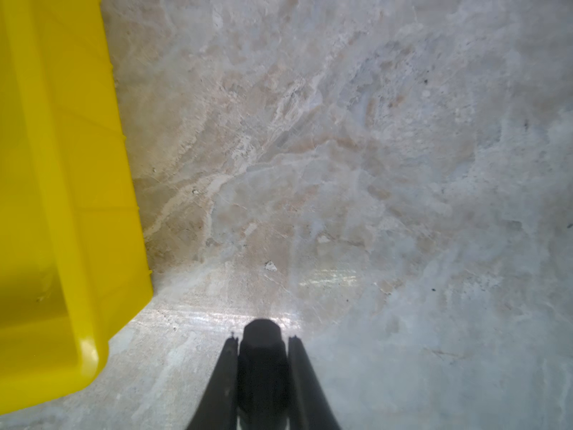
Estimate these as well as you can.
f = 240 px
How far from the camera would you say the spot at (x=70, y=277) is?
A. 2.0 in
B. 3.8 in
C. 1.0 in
B
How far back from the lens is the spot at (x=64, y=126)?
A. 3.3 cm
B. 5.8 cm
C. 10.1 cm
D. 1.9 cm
C
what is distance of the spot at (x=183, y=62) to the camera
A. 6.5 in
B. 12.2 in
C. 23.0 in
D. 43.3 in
A
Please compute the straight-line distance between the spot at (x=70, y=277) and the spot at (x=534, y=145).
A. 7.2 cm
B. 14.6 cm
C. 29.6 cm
C
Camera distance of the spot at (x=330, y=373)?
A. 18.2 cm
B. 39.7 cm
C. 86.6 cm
A
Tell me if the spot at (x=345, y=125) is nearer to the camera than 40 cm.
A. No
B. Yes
B
